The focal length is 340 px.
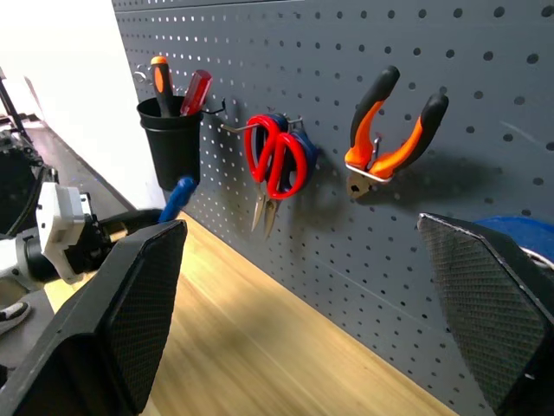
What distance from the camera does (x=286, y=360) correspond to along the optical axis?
1.412 ft

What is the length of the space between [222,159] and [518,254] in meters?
0.483

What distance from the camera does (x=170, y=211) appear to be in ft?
1.157

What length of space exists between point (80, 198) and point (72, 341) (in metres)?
0.276

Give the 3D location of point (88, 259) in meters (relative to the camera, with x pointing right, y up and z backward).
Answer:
(-0.170, -0.051, -0.315)

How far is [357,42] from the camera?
27.9cm

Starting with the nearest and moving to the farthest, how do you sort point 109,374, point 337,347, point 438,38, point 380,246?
point 109,374 → point 438,38 → point 380,246 → point 337,347

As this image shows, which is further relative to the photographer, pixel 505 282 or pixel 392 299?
pixel 392 299

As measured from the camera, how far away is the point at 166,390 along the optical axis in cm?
41.5

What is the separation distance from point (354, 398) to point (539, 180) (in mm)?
296

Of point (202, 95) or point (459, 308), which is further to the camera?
point (202, 95)

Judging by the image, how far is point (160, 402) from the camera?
40.3 centimetres

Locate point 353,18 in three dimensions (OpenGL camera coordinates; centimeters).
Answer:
(6.9, 15.3, -27.3)

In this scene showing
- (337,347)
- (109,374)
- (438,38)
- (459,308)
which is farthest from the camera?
(337,347)

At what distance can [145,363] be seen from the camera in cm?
7.3

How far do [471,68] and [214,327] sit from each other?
433mm

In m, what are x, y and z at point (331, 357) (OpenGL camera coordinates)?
(0.078, -0.192, -0.423)

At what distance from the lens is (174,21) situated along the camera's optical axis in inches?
18.33

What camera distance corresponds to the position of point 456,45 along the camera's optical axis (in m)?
0.226

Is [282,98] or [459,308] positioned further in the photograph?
[282,98]

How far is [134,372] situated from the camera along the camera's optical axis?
0.068m

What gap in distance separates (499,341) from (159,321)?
0.075m

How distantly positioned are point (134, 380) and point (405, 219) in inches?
11.57
